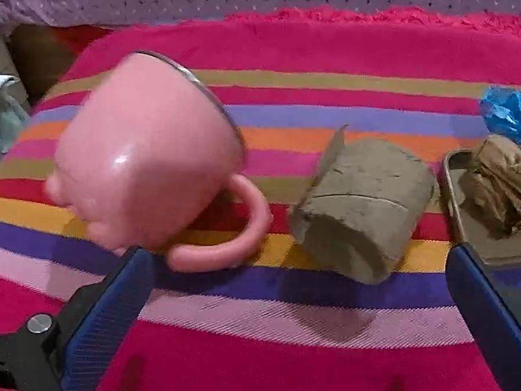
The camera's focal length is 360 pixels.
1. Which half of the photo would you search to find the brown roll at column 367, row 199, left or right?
right
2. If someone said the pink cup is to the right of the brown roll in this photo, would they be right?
no
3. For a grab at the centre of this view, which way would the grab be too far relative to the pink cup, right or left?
right
